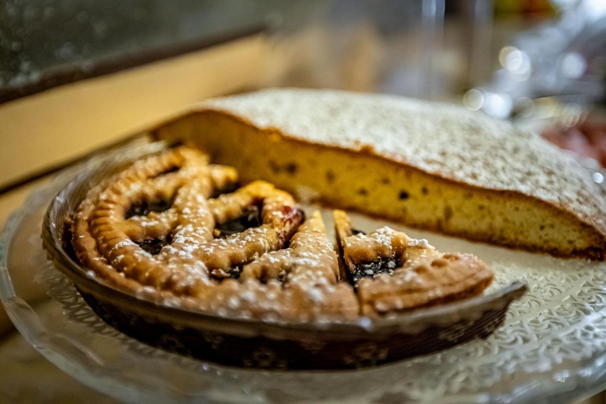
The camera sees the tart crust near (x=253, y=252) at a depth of 41.8cm.
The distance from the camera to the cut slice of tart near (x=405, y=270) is 38.8cm.
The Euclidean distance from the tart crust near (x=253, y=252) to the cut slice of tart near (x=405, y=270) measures 8.3cm.
